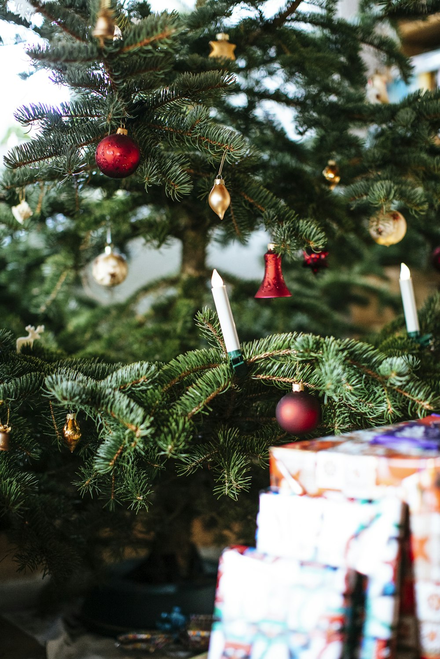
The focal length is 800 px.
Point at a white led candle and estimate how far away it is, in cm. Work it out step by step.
Position in the image: (227, 322)
Endpoints: (214, 269), (240, 374)
Span in the image = √((240 − 214)² + (374 − 269)²) = 108 px
True span ≈ 12.9 cm
Distance from the camera = focal length × true span ÷ span in the image = 800 × 12.9 ÷ 108 = 95.6 cm
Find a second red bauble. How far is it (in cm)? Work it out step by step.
Position in the image: (117, 155)
Endpoints: (115, 178), (121, 128)
Span in the image = √((121 − 115)² + (178 − 128)²) = 50 px
True span ≈ 5.9 cm
Distance from the camera = focal length × true span ÷ span in the image = 800 × 5.9 ÷ 50 = 94.4 cm
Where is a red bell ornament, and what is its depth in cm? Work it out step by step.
Position in the image: (272, 276)
Endpoints: (271, 242), (273, 296)
Span in the image = √((273 − 271)² + (296 − 242)²) = 54 px
True span ≈ 7.5 cm
Distance from the camera = focal length × true span ÷ span in the image = 800 × 7.5 ÷ 54 = 111.1 cm
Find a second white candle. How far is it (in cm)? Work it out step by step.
Position in the image: (408, 300)
Endpoints: (403, 263), (413, 332)
Span in the image = √((413 − 403)² + (332 − 263)²) = 70 px
True span ≈ 9.8 cm
Distance from the camera = focal length × true span ÷ span in the image = 800 × 9.8 ÷ 70 = 112.0 cm
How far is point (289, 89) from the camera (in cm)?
133.9
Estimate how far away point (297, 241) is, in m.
1.07
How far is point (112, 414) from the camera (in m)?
0.88
